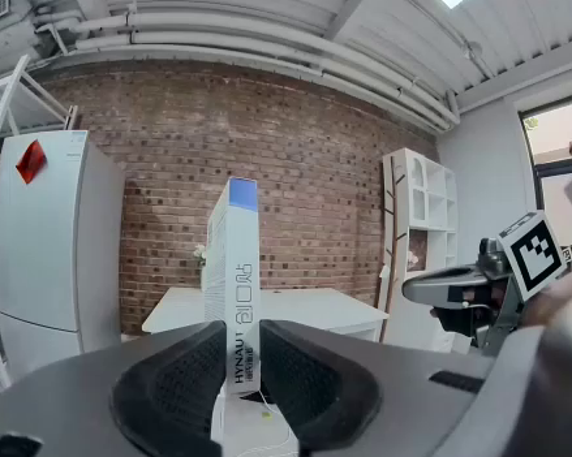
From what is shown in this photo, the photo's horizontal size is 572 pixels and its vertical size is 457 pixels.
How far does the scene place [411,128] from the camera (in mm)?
2234

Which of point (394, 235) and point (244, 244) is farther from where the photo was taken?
point (394, 235)

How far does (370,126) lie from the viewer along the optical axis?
1.916 m

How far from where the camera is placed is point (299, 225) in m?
1.530

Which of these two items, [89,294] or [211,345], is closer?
[211,345]

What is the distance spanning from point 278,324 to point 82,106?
199.9 cm

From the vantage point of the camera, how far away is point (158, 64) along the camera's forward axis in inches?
43.84

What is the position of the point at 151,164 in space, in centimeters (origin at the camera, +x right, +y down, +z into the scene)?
(-90.3, -44.8, 111.2)

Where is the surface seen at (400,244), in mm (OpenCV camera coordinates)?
(973, 131, 1616)

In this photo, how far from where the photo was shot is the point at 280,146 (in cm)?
149.2

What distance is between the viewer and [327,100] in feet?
5.626

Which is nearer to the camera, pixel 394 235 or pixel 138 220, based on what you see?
pixel 138 220

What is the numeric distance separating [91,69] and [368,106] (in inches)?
106.92

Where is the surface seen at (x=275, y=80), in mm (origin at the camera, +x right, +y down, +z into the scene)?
(-42, -1314, 1509)

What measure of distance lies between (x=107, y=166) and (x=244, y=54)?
1333 mm

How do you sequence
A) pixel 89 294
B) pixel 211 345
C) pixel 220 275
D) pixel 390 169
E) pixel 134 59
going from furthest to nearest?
pixel 390 169, pixel 134 59, pixel 89 294, pixel 220 275, pixel 211 345

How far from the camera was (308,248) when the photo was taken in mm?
1557

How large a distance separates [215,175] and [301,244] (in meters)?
0.822

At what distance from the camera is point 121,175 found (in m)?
0.930

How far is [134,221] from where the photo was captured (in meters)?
1.064

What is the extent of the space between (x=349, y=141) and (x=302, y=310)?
5.062 ft

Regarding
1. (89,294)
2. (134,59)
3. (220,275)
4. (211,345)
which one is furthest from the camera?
(134,59)

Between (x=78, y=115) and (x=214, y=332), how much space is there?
1.943 metres
